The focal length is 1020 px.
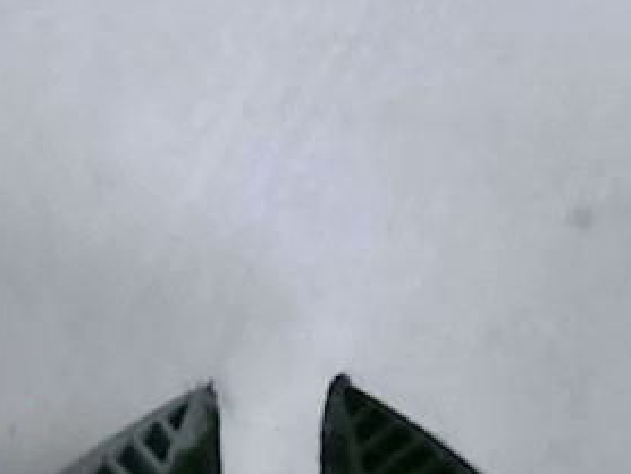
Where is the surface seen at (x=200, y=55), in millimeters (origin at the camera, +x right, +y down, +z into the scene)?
(-20, -32, 177)

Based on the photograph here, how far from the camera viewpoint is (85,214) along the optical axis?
164mm

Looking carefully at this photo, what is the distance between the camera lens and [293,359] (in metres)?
0.163

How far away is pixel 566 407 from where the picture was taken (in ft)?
0.558

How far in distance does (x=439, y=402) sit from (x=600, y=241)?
0.138 ft

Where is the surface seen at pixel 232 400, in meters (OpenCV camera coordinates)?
(-0.013, 0.025, 0.159)

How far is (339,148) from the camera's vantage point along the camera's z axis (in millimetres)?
177

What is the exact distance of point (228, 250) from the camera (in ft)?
0.548

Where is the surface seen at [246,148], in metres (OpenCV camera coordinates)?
(-0.012, -0.015, 0.173)

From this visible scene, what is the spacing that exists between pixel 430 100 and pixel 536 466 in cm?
6.5

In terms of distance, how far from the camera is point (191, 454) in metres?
0.118

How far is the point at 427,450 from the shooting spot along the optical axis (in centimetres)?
11.5

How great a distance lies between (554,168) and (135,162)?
74mm

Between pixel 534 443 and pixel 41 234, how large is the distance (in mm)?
86

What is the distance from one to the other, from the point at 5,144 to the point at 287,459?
0.068 metres

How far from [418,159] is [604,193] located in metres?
0.034

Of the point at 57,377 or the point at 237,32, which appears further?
the point at 237,32

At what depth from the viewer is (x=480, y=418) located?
167mm

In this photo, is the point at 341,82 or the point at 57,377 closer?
the point at 57,377

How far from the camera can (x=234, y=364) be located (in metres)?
0.161
